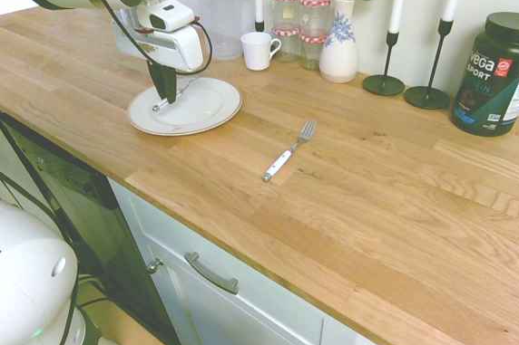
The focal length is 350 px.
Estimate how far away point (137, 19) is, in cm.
60.8
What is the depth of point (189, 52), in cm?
63.2
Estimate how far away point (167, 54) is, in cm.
65.5
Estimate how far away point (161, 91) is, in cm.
74.1
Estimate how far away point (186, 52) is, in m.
0.626
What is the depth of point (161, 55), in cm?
66.4
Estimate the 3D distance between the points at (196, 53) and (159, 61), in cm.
8.5
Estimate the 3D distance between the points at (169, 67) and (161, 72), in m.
0.026
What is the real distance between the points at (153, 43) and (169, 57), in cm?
3.9
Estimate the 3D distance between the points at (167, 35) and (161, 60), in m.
0.073
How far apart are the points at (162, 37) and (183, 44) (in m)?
0.045
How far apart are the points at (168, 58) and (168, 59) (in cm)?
0.2
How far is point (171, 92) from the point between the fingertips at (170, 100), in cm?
2.8
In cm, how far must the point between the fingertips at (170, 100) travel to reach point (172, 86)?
4.0
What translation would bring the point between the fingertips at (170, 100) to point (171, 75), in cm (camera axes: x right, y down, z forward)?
1.8, -4.3, -4.8
